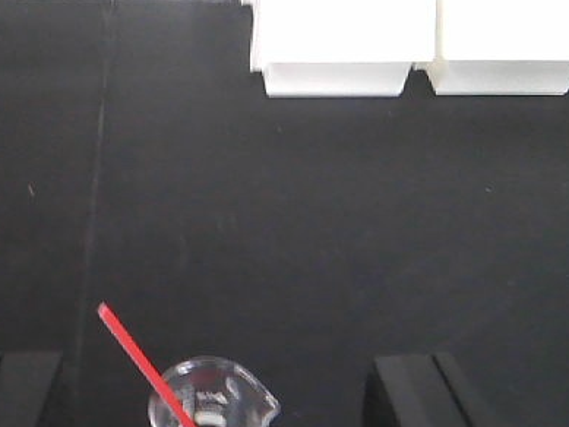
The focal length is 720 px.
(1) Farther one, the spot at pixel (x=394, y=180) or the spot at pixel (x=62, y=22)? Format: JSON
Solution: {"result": "spot at pixel (x=62, y=22)"}
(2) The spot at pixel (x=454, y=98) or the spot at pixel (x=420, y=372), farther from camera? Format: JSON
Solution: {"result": "spot at pixel (x=454, y=98)"}
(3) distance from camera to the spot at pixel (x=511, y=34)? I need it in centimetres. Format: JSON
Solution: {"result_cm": 66.7}
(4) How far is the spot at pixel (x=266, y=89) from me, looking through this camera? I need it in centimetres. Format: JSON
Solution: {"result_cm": 68.4}
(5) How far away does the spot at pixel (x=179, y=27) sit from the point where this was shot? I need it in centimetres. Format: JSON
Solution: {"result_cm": 75.9}
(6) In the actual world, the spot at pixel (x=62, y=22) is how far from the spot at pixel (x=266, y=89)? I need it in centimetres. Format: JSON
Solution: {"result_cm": 23.9}
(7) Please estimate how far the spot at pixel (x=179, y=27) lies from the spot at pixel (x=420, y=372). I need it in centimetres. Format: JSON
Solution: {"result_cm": 69.8}
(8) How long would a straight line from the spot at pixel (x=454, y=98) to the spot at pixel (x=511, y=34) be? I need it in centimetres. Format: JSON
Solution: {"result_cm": 7.5}
